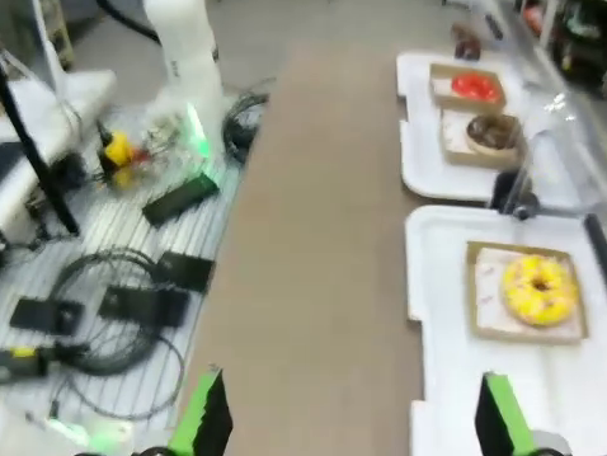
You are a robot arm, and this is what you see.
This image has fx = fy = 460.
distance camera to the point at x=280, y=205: 25.7 in.
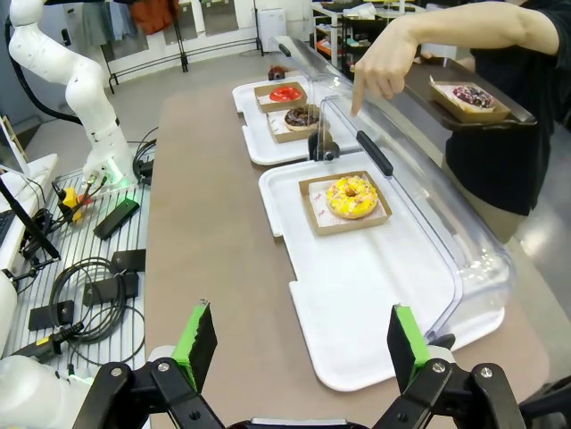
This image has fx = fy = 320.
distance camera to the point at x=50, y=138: 120.2 in.
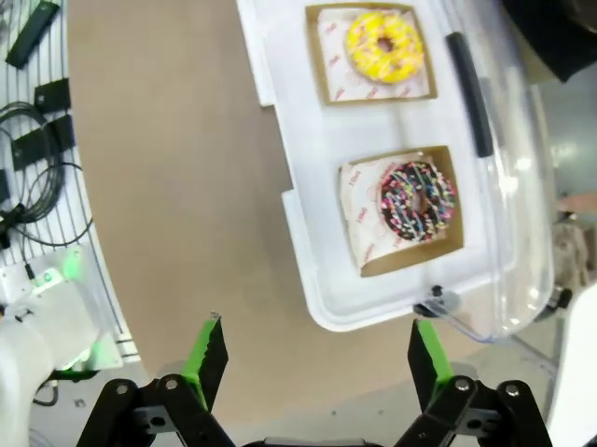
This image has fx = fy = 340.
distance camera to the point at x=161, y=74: 14.0 in.
